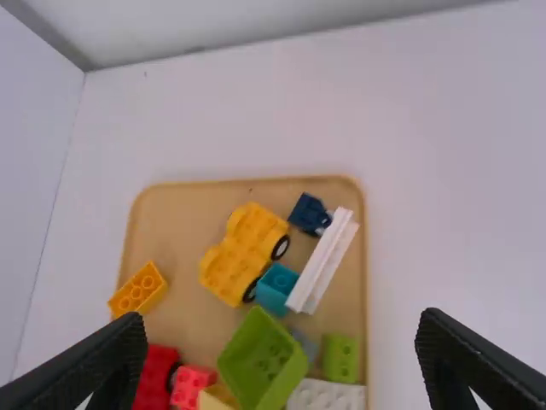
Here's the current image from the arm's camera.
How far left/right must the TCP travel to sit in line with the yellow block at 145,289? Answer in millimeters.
left: 144 mm
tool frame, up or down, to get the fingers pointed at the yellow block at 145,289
down
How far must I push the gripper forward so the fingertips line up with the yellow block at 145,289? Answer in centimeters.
21 cm
